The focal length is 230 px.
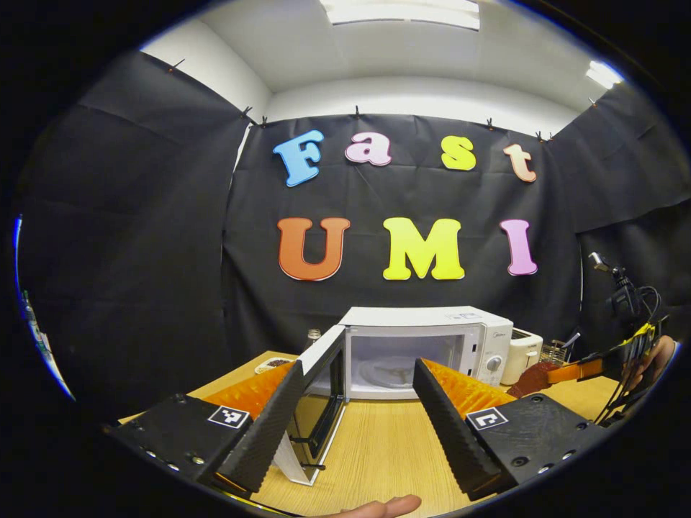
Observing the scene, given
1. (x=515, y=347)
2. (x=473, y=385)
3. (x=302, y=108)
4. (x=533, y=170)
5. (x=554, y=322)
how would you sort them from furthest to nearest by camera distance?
(x=302, y=108), (x=533, y=170), (x=554, y=322), (x=515, y=347), (x=473, y=385)

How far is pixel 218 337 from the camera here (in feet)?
2.671

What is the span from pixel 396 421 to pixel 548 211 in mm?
1180

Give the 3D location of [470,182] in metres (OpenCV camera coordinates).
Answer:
(0.578, -0.416, 0.913)

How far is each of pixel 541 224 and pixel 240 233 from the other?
138.6 centimetres

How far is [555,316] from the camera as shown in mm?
672

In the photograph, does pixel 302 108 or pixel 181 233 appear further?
pixel 302 108

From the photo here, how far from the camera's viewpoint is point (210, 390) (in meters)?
0.416

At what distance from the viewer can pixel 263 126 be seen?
3.379ft

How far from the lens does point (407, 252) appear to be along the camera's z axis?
0.911 m

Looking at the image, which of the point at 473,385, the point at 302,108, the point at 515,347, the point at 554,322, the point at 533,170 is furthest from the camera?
the point at 302,108

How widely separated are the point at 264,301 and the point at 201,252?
348mm

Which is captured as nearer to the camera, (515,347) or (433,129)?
(515,347)

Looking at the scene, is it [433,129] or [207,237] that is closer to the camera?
[207,237]

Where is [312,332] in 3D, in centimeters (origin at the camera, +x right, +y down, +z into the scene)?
(-7.6, 18.5, 48.9)

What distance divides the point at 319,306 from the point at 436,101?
150.6 centimetres

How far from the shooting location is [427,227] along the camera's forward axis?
91.9 centimetres

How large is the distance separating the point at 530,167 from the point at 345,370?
4.397 feet

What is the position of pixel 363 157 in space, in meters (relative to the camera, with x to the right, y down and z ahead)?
(0.074, -0.541, 0.987)

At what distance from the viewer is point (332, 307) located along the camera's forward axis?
0.883 m

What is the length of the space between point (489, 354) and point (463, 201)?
783mm

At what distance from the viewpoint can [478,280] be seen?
0.829m

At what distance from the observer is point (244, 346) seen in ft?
2.884
